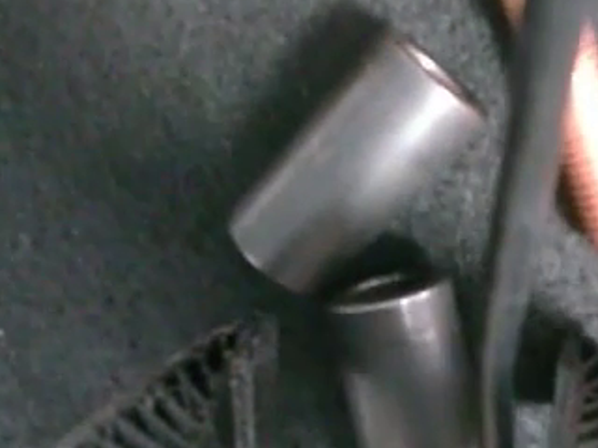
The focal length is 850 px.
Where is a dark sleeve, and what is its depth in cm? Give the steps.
Position in the image: (413, 420)
Endpoints: (354, 419), (468, 399)
Size in the image = √((468 - 354)² + (419 - 399)²) = 116 px
Real size ≈ 1.7 cm
Distance = focal length · real size / size in the image = 850 · 1.7 / 116 = 12.5 cm
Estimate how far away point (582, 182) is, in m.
0.126
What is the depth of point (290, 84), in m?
0.136
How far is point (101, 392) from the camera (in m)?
0.163
